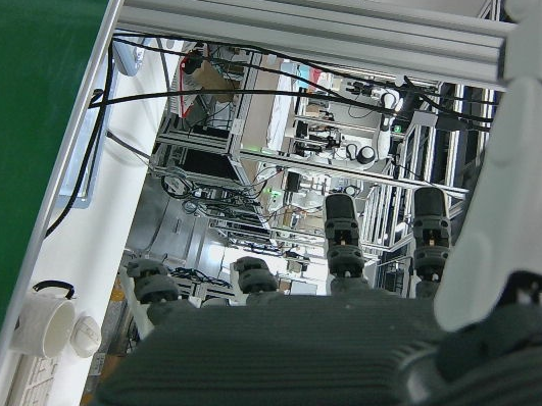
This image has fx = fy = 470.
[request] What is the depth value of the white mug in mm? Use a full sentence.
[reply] The white mug has a depth from the camera of 676 mm.
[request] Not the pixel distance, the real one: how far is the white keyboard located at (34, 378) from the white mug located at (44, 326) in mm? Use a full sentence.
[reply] In the real scene, the white keyboard located at (34, 378) and the white mug located at (44, 326) are separated by 187 mm, point to point.
